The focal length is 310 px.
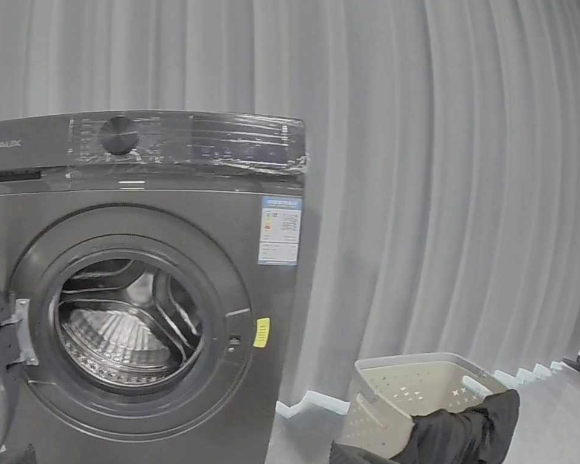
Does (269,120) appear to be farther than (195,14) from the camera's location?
No

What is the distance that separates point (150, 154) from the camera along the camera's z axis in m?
0.44

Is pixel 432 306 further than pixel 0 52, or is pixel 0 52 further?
pixel 432 306

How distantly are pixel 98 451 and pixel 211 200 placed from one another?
0.55 metres

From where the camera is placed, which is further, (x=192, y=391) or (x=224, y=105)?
(x=224, y=105)

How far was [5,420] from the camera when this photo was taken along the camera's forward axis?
251 mm

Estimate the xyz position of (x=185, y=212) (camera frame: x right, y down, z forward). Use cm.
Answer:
(-16.0, -3.4, 47.6)

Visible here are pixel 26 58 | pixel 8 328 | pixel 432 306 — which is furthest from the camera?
pixel 432 306

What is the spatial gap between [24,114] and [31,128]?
1.917 ft

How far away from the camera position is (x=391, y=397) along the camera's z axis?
82.5 centimetres

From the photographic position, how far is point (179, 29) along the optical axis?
86.8 centimetres

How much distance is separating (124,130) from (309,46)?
0.77m

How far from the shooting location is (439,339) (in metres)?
1.24

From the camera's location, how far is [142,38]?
0.84 metres

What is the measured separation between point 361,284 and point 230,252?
702 millimetres

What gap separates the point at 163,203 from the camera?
0.46 metres

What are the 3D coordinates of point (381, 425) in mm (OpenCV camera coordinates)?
(218, 388, 607)

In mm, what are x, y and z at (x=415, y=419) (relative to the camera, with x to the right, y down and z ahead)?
(260, 332, 541)

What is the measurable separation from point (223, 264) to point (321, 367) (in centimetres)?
82.3

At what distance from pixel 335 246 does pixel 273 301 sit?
57.3 cm

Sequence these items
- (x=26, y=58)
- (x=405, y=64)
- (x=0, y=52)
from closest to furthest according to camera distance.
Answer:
(x=0, y=52) → (x=26, y=58) → (x=405, y=64)

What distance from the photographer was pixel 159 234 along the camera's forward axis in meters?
0.47

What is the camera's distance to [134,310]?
733mm
